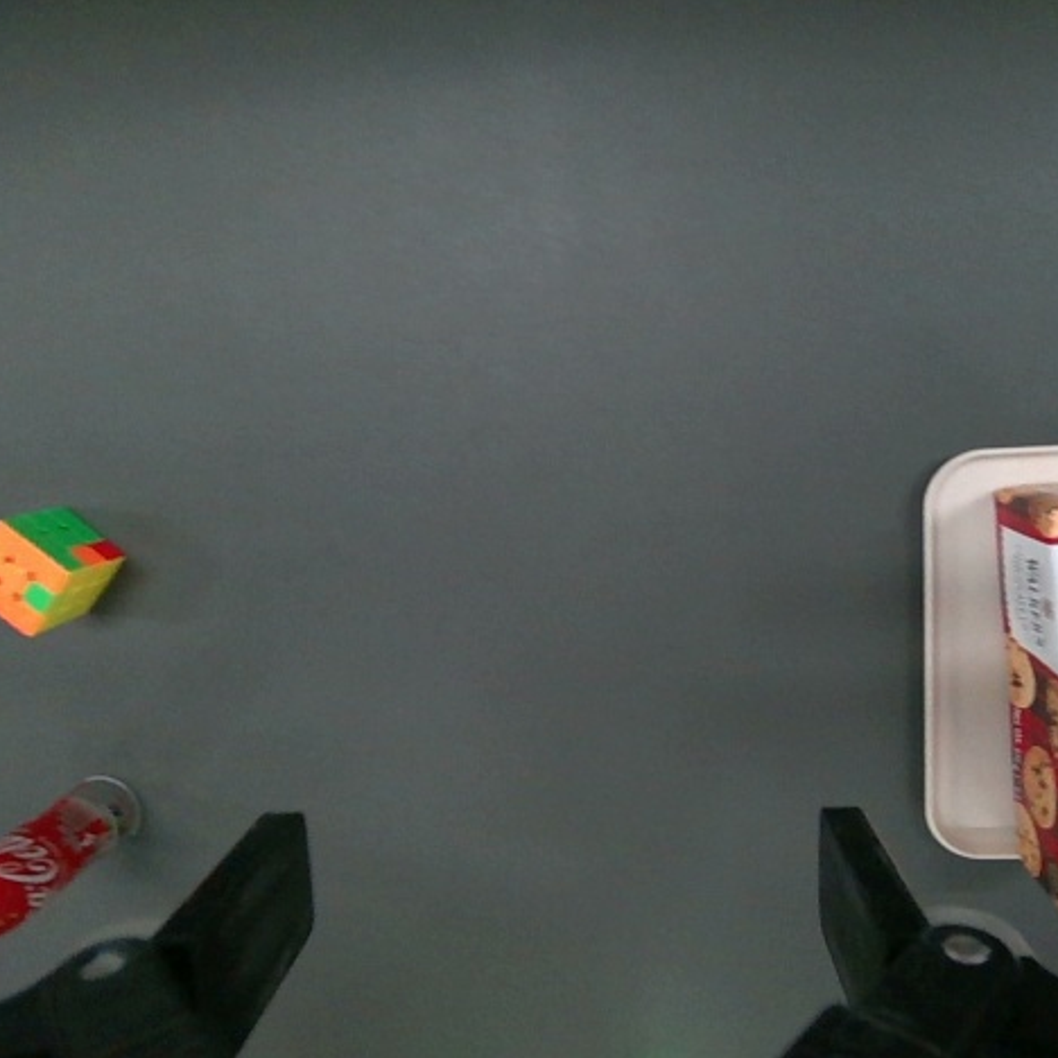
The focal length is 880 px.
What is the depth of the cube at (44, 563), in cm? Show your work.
Real size ~ 8.1 cm
Edge pixels: (4, 618), (81, 515)
Size in pixels = sqrt((81 - 4)**2 + (618 - 515)**2) = 129 px
Depth = focal length * real size / size in pixels = 880 * 8.1 / 129 = 55.3 cm
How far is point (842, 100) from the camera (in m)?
0.494
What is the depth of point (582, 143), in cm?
51.5
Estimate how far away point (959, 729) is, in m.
0.554
